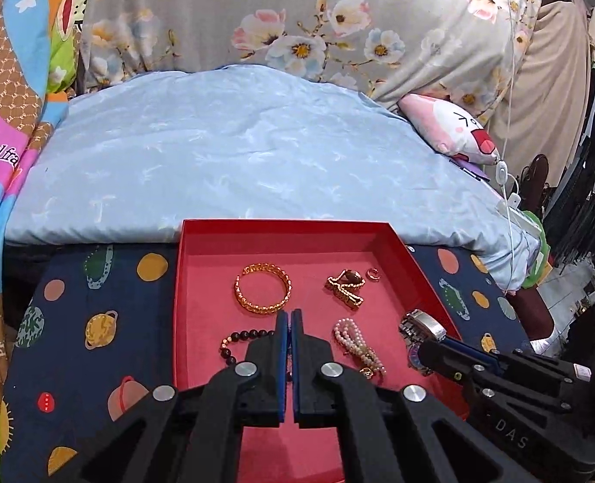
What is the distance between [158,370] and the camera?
17.6 centimetres

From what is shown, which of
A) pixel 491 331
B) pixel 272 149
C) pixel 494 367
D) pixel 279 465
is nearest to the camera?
pixel 494 367

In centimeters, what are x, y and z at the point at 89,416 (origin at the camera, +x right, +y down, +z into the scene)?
(-16.2, 13.6, 12.4)

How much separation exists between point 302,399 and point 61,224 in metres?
0.307

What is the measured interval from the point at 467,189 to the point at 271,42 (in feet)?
2.631

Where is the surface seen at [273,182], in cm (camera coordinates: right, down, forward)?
(-3.2, -8.0, 35.5)

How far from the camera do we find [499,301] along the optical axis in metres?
0.337

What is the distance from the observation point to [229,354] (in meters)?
0.200

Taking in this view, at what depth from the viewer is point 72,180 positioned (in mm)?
257

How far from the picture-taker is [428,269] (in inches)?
13.43

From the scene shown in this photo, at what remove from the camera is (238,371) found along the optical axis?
75mm

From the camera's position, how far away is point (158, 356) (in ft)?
0.605

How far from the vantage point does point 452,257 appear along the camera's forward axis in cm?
37.8

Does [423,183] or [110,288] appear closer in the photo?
[110,288]

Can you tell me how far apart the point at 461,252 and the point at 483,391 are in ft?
1.264

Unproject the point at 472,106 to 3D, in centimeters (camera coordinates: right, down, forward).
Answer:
(81.0, -62.2, 91.1)

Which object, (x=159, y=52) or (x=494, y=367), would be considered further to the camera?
(x=159, y=52)

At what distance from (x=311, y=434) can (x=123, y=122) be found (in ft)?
1.930

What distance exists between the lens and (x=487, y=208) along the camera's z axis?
559mm

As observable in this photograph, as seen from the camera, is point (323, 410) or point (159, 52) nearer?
point (323, 410)

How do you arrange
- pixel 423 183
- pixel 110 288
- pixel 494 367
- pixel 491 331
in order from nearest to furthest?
1. pixel 494 367
2. pixel 110 288
3. pixel 491 331
4. pixel 423 183

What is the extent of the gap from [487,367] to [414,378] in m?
0.121

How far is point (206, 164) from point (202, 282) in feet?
0.598
